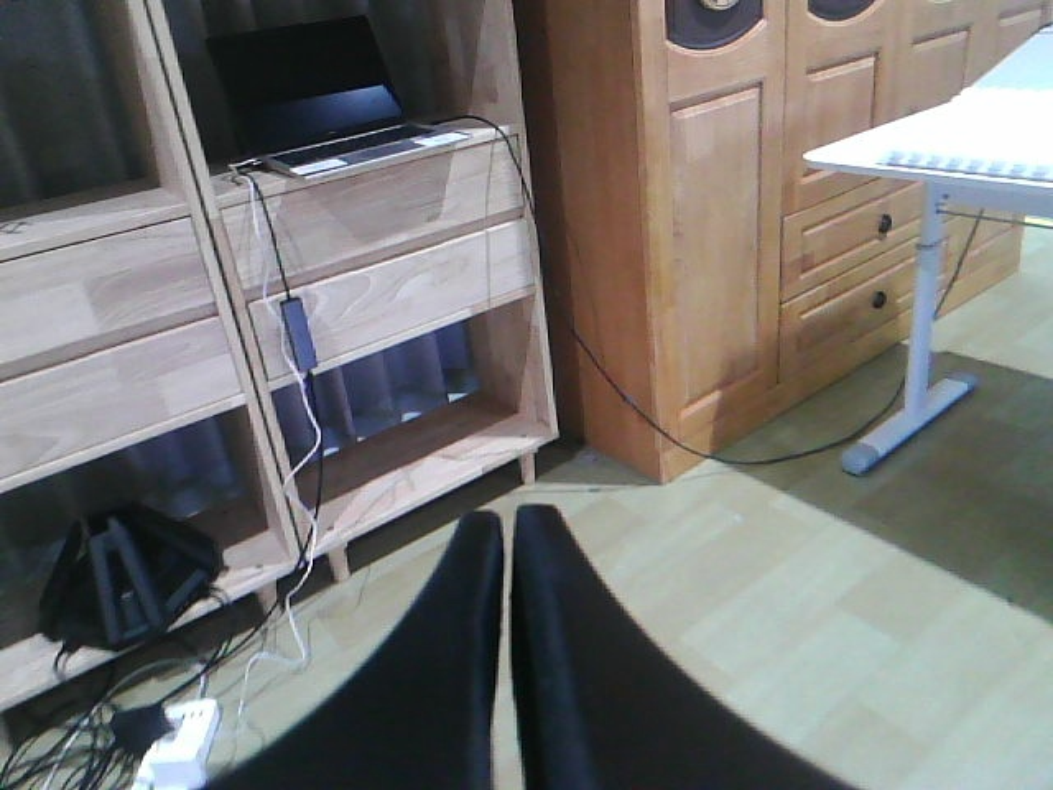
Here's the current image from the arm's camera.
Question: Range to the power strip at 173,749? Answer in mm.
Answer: 1202 millimeters

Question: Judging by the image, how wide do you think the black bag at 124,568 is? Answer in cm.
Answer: 22.7 centimeters

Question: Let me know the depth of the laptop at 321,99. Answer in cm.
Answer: 142.5 centimeters

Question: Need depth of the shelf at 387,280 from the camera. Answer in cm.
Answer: 140.0 centimeters

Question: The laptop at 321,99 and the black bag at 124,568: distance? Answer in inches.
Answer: 33.6 inches

